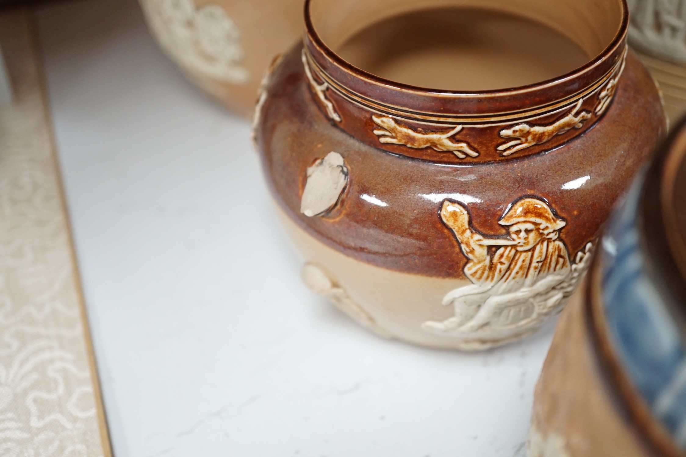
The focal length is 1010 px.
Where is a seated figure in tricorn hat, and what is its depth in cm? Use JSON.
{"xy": [508, 269], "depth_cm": 29.6}
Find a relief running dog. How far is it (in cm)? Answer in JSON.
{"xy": [542, 131], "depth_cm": 28.8}
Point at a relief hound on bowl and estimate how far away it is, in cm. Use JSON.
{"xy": [421, 137], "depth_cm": 29.0}
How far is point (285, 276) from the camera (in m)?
0.408
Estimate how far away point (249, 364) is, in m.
0.372
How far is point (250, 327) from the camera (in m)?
0.387
